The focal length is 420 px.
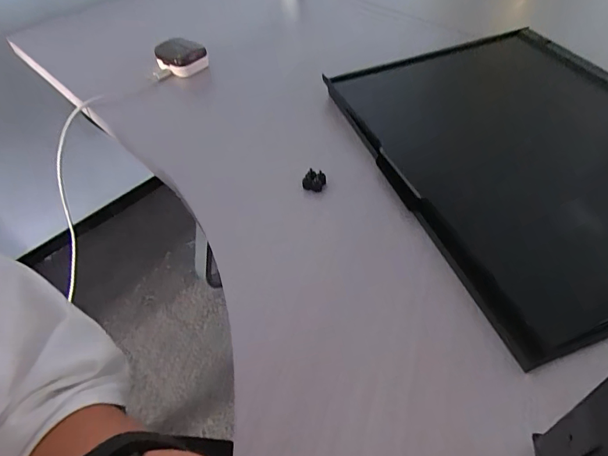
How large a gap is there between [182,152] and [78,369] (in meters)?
0.513

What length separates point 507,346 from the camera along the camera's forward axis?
285mm

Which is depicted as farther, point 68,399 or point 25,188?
point 25,188

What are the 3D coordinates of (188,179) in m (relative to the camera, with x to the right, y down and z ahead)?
(-0.213, -0.090, 0.794)

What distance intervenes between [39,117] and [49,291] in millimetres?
838

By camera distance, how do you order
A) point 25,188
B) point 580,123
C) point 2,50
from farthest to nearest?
point 25,188
point 2,50
point 580,123

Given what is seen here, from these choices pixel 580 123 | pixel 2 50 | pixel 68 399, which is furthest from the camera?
pixel 2 50

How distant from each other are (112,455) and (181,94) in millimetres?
523

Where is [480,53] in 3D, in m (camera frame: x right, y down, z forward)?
(0.229, -0.225, 0.535)

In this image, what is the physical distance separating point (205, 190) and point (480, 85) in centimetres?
49.9

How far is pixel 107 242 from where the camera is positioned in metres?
1.523

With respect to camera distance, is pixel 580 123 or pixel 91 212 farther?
pixel 91 212

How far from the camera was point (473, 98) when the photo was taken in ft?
1.802

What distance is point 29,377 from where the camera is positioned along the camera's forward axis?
27.2cm

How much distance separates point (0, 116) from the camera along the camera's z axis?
101.3 centimetres

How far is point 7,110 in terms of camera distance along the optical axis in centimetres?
99.4

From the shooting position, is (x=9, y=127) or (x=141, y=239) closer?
(x=9, y=127)

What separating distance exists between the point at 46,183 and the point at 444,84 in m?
1.029

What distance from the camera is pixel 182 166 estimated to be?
77.3 centimetres

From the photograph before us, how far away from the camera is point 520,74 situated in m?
0.528

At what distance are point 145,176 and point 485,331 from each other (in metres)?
1.256

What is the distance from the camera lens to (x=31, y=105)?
0.964m

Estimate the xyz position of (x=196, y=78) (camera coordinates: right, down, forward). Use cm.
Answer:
(-14.5, -20.5, 58.6)
